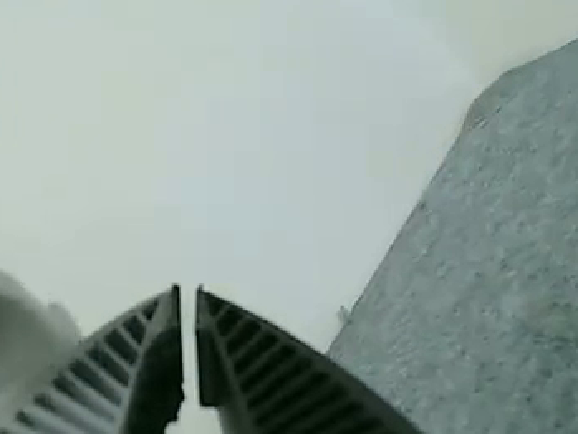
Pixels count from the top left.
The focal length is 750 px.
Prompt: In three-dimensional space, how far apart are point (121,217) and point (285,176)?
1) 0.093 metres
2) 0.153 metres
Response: 2)

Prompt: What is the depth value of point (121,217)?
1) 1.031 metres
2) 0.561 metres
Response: 2)

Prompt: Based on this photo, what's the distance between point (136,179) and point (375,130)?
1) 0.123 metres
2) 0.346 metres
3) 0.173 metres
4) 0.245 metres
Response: 4)

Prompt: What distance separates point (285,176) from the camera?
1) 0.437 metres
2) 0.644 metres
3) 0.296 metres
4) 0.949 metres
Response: 2)

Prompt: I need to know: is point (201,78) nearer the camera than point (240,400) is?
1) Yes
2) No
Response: 2)

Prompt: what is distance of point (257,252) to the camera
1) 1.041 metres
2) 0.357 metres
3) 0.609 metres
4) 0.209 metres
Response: 3)

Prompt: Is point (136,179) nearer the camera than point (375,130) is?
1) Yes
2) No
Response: 1)

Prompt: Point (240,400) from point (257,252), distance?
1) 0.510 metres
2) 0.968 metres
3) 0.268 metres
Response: 1)

